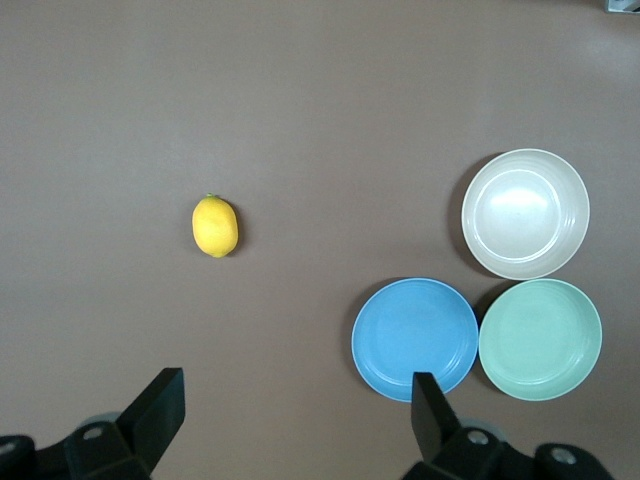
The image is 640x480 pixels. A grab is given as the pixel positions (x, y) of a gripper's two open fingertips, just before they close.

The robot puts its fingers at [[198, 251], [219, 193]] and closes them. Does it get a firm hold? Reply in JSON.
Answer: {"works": true}

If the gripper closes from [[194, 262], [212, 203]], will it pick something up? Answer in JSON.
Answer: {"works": false, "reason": "finger_hits_object"}

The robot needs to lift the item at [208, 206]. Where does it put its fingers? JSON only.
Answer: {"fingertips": [[189, 226], [245, 226]]}

